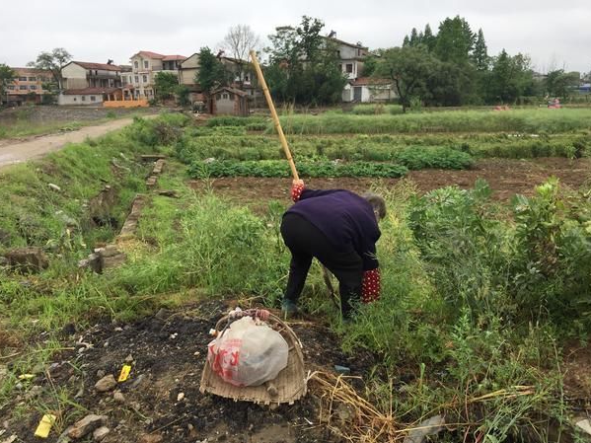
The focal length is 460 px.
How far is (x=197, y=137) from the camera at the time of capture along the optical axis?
2057cm

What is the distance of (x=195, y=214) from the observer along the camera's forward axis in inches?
198

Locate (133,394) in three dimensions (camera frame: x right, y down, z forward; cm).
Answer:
(-92, 99, 261)

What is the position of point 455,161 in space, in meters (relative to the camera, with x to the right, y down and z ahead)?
(5.00, -1.88, 14.33)

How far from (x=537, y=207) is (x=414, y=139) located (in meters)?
17.7

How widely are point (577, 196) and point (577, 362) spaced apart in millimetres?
1174

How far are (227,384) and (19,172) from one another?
298 inches

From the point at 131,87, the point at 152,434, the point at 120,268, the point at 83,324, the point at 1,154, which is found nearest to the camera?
the point at 152,434

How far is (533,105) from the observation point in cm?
3702

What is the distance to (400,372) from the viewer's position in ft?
9.24

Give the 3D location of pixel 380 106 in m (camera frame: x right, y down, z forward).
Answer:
(6.21, -8.46, 33.51)

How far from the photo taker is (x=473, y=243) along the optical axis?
292 cm

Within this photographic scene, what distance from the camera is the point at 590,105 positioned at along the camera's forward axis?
3493 cm

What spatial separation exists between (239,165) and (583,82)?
184 ft

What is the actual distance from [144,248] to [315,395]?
3.57m

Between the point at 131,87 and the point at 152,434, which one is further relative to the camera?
the point at 131,87

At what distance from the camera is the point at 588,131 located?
2017cm

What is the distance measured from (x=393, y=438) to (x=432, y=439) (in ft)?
0.64

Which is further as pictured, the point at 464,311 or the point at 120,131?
the point at 120,131

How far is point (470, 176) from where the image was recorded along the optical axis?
12982 mm

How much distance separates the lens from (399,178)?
1305cm

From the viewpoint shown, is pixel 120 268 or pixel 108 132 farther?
pixel 108 132

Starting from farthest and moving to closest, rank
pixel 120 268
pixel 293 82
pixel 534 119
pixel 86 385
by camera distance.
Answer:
1. pixel 293 82
2. pixel 534 119
3. pixel 120 268
4. pixel 86 385
